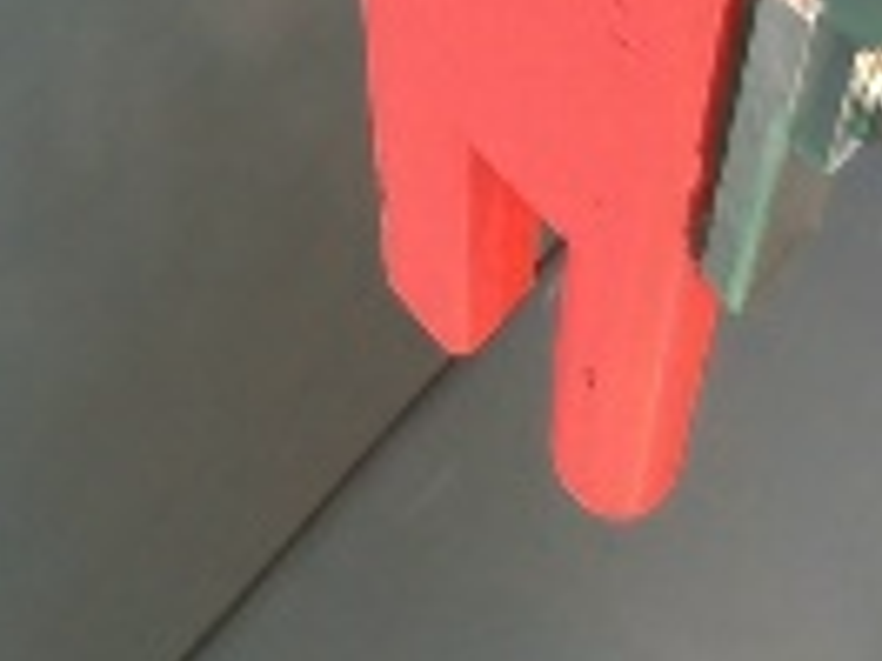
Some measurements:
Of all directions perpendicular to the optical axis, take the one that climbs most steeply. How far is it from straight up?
56°
